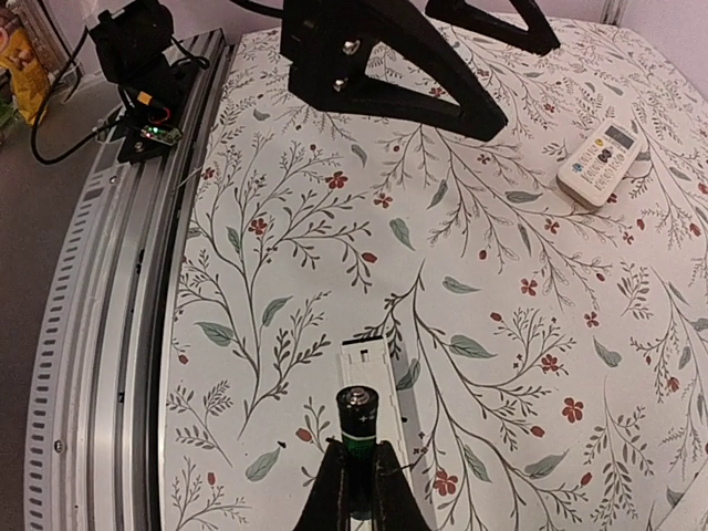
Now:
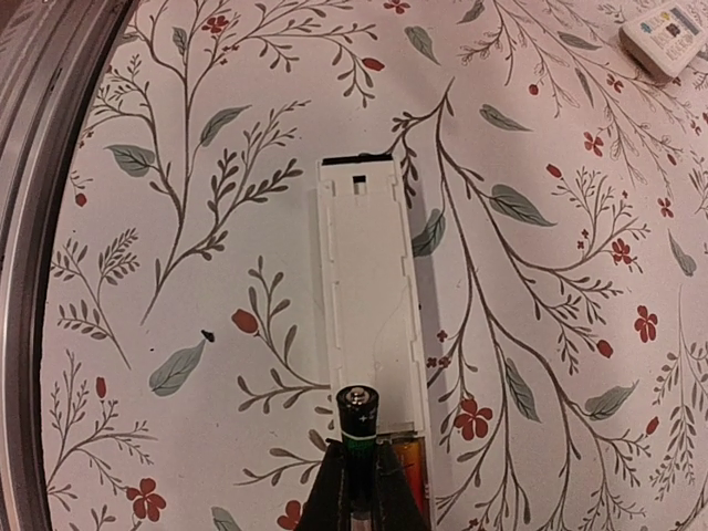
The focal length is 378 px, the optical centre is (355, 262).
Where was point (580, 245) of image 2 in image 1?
[515, 365]
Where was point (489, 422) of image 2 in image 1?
[456, 484]
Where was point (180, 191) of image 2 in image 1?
[254, 357]
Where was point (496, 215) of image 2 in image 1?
[453, 356]
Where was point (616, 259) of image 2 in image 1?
[545, 369]
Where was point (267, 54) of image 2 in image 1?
[297, 254]
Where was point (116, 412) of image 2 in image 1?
[223, 493]
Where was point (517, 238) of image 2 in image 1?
[468, 369]
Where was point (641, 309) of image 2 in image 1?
[567, 400]
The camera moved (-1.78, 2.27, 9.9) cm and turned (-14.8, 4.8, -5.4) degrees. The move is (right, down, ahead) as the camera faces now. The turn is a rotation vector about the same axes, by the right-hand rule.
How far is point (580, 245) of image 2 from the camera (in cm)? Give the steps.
Same point in image 1: (515, 365)
Lens distortion: too large to triangulate
Estimated depth: about 14.6 cm
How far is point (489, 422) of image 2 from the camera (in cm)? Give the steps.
Same point in image 1: (456, 484)
Lens distortion: too large to triangulate
Estimated depth: about 12.6 cm
